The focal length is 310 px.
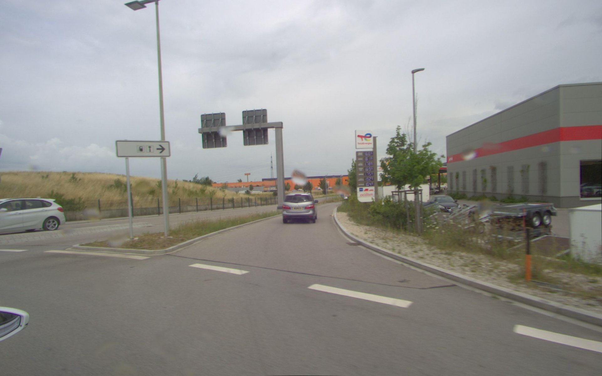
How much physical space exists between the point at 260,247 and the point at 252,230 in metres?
4.90

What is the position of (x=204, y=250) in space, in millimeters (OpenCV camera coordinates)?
(-2571, 1461, 8190)

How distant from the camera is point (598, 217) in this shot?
26.8 feet

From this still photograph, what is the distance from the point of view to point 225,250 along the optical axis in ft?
26.9

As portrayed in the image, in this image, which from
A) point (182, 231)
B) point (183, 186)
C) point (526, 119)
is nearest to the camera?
point (182, 231)

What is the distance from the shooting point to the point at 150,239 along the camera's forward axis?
30.3ft

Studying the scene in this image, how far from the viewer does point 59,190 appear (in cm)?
3024

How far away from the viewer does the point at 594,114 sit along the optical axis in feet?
75.2

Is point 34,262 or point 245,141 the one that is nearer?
point 34,262

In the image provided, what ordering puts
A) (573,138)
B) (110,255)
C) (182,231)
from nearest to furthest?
(110,255), (182,231), (573,138)

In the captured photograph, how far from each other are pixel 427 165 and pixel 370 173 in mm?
10906

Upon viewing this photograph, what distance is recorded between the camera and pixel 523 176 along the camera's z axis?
2816 centimetres

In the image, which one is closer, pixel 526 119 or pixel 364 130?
pixel 364 130

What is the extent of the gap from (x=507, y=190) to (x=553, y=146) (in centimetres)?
766

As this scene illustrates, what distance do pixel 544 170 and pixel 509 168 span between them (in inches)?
208

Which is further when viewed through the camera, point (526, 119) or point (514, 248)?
point (526, 119)

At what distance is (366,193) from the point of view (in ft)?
77.6

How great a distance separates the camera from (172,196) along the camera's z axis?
43542mm

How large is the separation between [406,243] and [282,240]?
3925 mm

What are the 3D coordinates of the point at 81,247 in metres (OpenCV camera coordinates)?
(-6.25, 1.46, 8.74)

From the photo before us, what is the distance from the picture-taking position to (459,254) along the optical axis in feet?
23.4

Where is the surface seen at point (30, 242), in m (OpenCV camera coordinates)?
(-9.53, 1.64, 10.82)

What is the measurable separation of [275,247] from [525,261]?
225 inches
